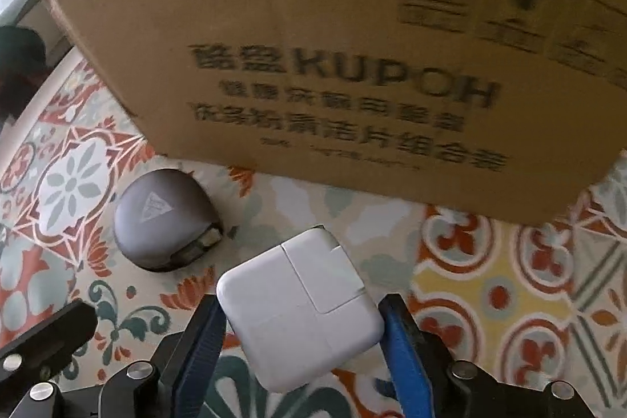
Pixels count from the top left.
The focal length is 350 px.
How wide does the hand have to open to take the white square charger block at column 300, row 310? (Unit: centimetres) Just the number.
4.1

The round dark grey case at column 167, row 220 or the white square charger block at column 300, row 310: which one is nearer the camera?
white square charger block

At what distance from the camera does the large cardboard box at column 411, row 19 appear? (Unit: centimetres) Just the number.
7.9

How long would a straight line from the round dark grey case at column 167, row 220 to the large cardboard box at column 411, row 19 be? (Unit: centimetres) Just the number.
13.0

